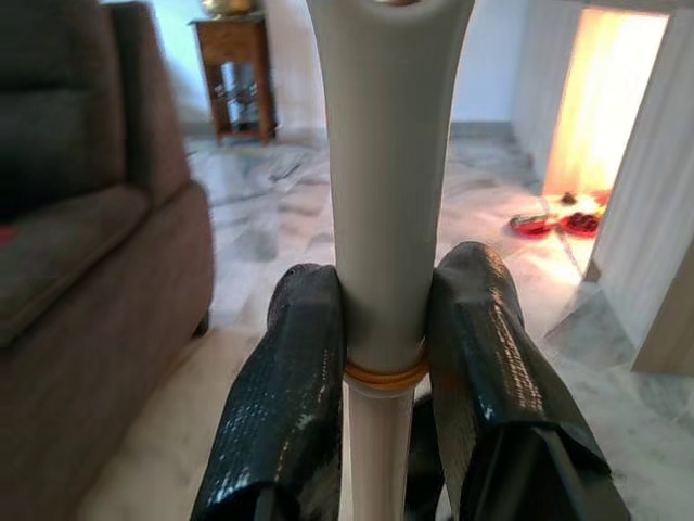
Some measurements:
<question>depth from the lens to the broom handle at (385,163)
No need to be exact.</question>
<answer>Maybe 7 centimetres.</answer>
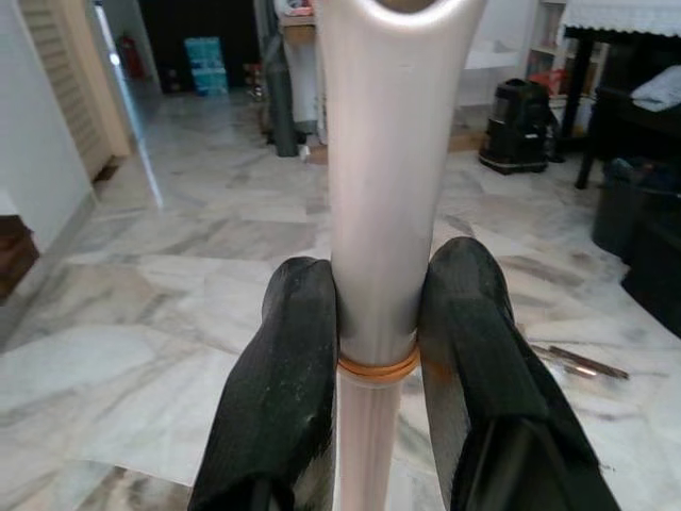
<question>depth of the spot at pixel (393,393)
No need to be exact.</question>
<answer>Maybe 12 centimetres.</answer>
